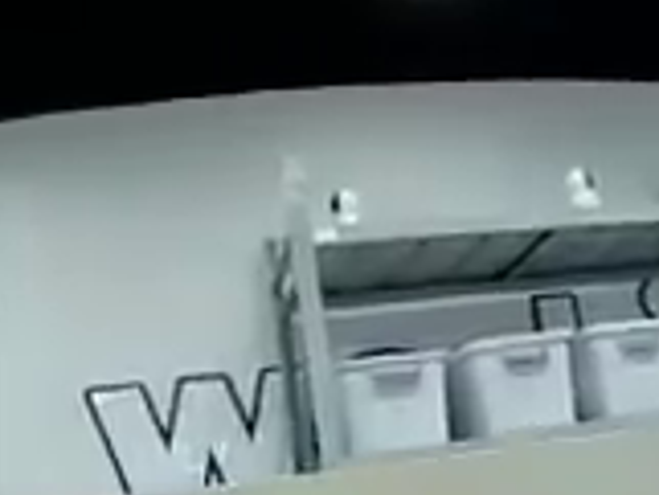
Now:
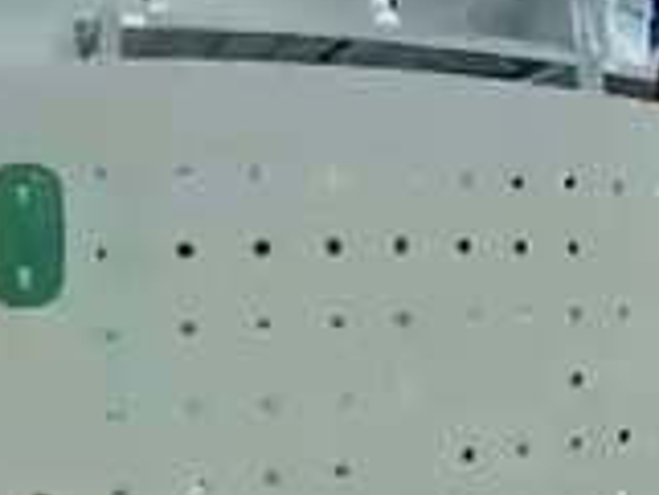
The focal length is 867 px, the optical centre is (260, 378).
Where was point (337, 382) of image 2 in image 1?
out of view
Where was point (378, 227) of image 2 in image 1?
out of view
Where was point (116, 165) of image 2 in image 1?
out of view
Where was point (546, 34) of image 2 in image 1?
out of view
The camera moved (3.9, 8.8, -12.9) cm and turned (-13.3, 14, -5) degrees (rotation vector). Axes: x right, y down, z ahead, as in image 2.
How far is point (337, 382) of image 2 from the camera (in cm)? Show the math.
In image 1: out of view, so can't triangulate
Depth by eye ~ 29.7 cm
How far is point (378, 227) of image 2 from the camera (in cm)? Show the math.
In image 1: out of view, so can't triangulate
Depth by eye ~ 29.8 cm
